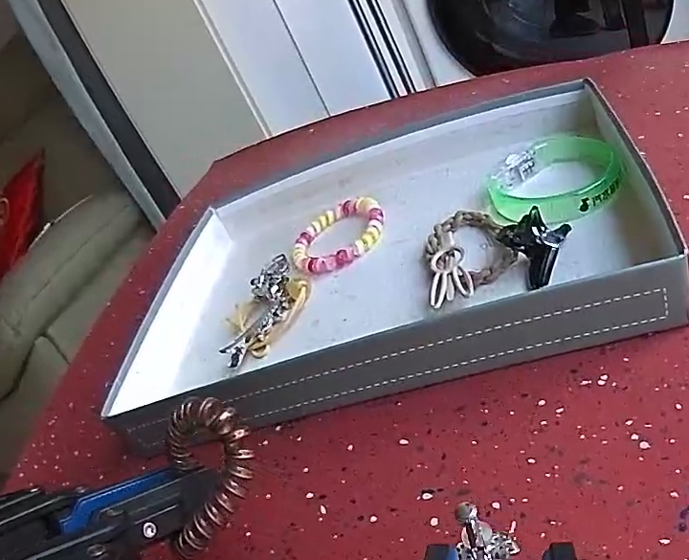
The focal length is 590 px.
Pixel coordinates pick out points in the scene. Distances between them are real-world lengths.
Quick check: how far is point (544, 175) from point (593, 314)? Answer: 6in
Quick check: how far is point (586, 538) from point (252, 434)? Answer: 7in
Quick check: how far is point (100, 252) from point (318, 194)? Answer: 35in
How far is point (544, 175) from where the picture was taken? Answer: 13in
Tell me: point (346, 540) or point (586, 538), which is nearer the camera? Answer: point (586, 538)
